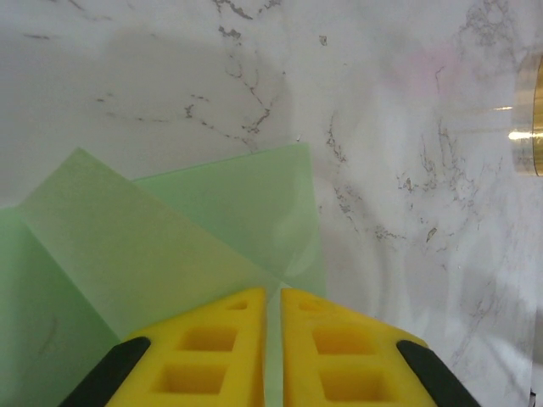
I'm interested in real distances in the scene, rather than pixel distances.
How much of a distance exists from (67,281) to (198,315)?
0.027 metres

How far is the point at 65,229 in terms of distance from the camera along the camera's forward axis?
63 millimetres

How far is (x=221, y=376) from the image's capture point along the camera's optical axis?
0.180ft

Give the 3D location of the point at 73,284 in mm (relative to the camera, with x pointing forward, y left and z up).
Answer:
(64, 38, -16)

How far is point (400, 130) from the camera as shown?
6.03 inches

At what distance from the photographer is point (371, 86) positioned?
133mm

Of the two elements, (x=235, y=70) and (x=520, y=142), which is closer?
(x=235, y=70)

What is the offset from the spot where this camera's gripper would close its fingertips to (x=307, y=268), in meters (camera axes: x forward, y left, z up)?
(0.018, -0.012, 0.007)

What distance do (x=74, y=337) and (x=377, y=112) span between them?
0.129 m

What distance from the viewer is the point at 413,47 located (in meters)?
0.157

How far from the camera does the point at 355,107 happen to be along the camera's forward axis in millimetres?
127

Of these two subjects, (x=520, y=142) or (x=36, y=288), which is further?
(x=520, y=142)

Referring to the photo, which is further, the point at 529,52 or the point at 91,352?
the point at 529,52

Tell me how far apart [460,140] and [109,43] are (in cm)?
21.1

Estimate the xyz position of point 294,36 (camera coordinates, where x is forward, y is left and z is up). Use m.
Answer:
(0.102, -0.008, 0.051)

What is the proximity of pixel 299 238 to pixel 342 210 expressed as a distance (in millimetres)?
25

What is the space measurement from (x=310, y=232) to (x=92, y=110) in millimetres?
74

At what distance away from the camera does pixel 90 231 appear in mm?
66

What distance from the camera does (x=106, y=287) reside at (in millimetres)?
68

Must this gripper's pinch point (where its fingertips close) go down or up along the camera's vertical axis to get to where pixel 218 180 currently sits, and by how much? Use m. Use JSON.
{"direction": "up", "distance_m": 0.035}

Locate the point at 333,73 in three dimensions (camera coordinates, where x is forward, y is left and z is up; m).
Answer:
(0.116, -0.022, 0.045)

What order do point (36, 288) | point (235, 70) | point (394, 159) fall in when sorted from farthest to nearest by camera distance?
point (394, 159), point (235, 70), point (36, 288)

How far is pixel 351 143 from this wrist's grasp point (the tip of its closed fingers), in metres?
0.068

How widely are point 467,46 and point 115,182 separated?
231mm

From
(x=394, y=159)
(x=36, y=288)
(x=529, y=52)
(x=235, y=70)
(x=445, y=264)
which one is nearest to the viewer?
(x=36, y=288)

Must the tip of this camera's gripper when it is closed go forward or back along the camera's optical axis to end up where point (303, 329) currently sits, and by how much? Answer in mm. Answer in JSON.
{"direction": "back", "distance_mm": 28}

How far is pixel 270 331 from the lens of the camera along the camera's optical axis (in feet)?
0.336
